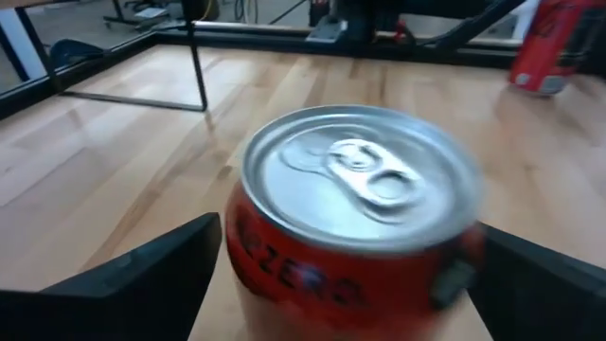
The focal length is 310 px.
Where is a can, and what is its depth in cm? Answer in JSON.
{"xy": [569, 19], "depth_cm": 33.5}
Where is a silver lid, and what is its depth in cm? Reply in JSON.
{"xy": [361, 179], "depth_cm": 6.8}
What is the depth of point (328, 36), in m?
0.523
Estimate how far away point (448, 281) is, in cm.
6.2
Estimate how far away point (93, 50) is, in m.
0.462
